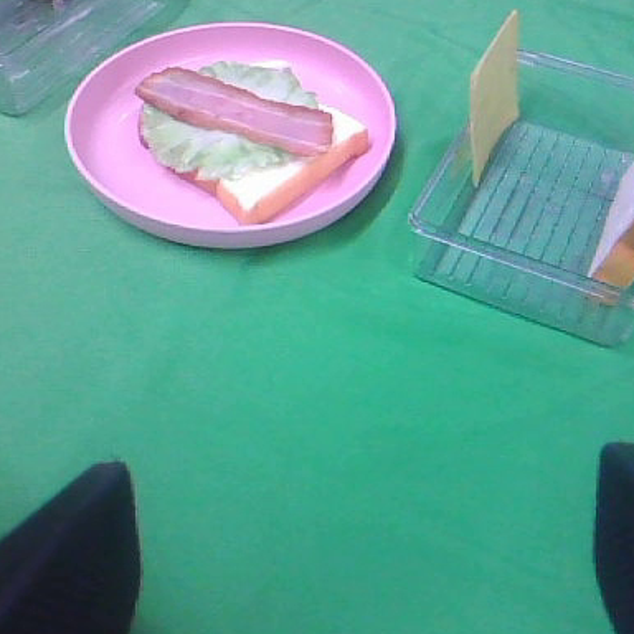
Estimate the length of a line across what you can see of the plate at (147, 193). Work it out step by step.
Physical span ~ 20.0 cm
Edges: (66, 135), (393, 135)
Span in pixels = 393 - 66 = 327 px
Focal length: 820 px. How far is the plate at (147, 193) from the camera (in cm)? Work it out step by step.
Distance from the camera = focal length * physical span / span in pixels = 820 * 20.0 / 327 = 50.2 cm
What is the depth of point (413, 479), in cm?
39.3
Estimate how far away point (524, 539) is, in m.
0.376
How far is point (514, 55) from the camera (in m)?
0.542
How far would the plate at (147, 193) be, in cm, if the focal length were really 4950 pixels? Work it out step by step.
Distance from the camera = focal length * physical span / span in pixels = 4950 * 20.0 / 327 = 302.8 cm
